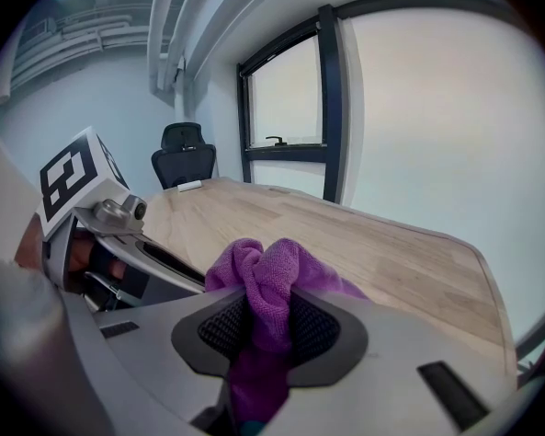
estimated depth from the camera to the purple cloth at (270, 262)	9.9 centimetres
